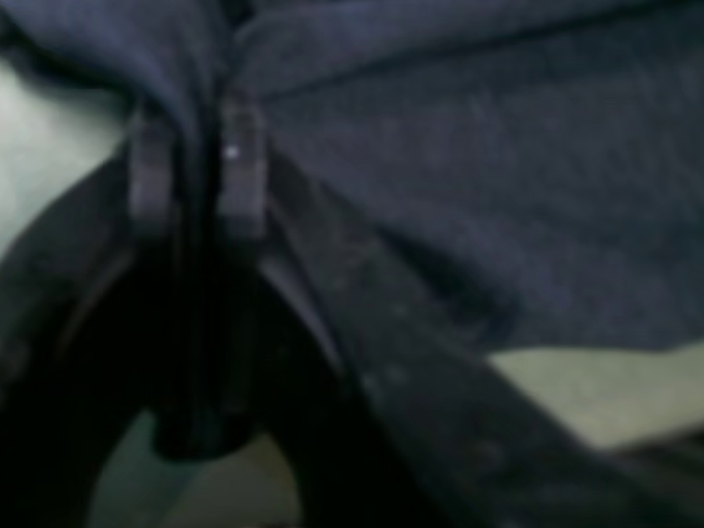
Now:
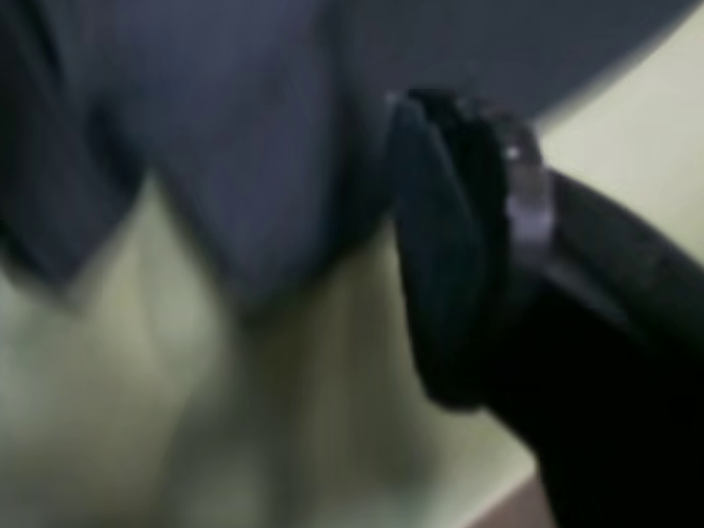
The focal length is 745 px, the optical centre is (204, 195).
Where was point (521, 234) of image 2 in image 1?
on the gripper
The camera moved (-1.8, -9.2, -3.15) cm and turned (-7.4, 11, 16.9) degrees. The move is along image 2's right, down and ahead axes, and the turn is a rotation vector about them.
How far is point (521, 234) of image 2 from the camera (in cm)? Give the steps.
Match in image 1: it moves with the camera, so can't triangulate
Depth ≈ 7.2 cm
